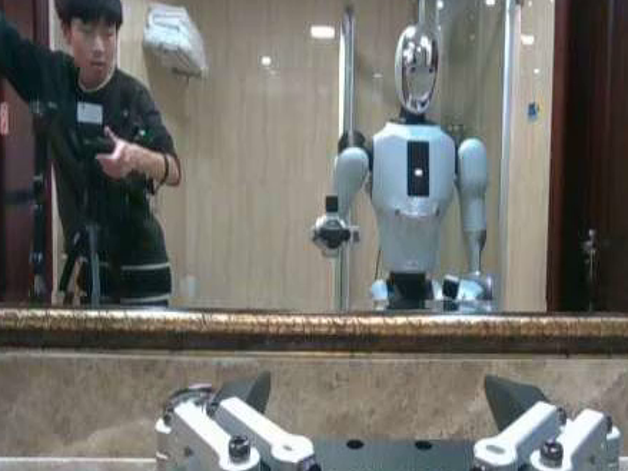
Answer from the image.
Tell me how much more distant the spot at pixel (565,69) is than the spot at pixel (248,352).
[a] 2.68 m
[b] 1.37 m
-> b
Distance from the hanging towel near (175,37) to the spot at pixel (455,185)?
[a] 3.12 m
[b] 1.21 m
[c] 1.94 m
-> c
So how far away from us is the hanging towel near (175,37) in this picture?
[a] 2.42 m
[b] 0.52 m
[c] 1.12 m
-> a
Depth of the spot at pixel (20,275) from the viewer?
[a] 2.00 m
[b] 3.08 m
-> a
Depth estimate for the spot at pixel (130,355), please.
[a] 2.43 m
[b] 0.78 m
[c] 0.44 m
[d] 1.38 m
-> c
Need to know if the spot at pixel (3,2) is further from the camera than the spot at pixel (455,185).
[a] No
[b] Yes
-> b
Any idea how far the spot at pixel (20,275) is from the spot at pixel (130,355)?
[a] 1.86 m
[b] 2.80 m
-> a
